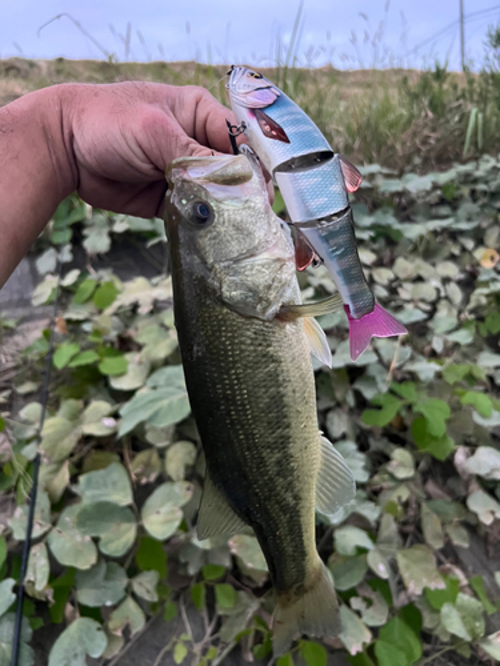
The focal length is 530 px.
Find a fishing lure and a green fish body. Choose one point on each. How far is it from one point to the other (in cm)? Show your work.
Fishing lure: at (312, 195), depth: about 30.3 cm
Green fish body: at (251, 382), depth: about 30.5 cm
Difference in the image plane: about 11.2 cm
Depth difference = 30.5 - 30.3 = 0.2 cm
Straight-line distance = sqrt(difference in the image plane^2 + depth difference^2) = sqrt(11.2^2 + 0.2^2) = 11.2 cm
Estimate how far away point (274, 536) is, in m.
0.327
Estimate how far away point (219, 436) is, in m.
0.308
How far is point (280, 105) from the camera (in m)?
0.309
